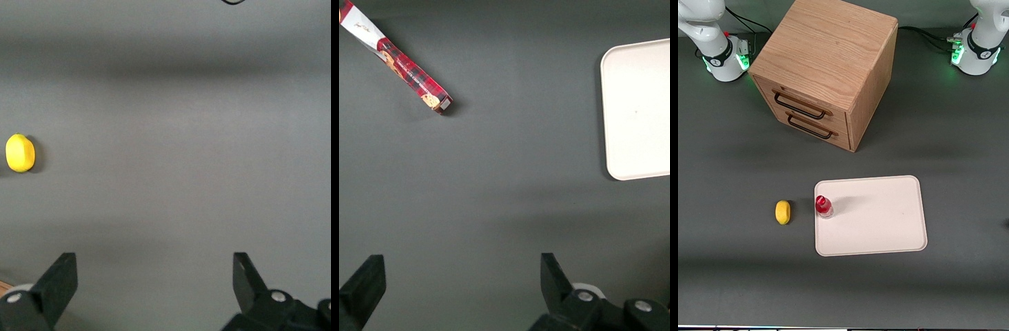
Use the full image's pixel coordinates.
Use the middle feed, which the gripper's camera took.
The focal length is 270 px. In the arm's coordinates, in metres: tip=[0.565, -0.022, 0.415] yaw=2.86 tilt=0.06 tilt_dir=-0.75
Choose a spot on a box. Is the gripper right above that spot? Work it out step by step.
Box: pixel (391, 56)
Where the gripper would land: (482, 166)
Offset right in the picture ≈ -0.152 m
Offset up in the picture ≈ 0.205 m
Picture right, in the arm's axes = (cos(yaw), sin(yaw)) = (cos(2.86), sin(2.86)) = (-0.961, 0.278)
Picture up, in the arm's axes = (-sin(yaw), cos(yaw)) = (-0.278, -0.961)
Move = offset right * picture right + offset up * picture up = -0.152 * (-0.961, 0.278) + 0.205 * (-0.278, -0.961) = (0.089, -0.239) m
Goal = tip + move = (0.565, -0.022) + (0.089, -0.239) = (0.654, -0.261) m
Length of the move = sqrt(0.089^2 + (-0.239)^2) = 0.255 m
Lined up (within 0.02 m)? 0.255 >= 0.02, so no
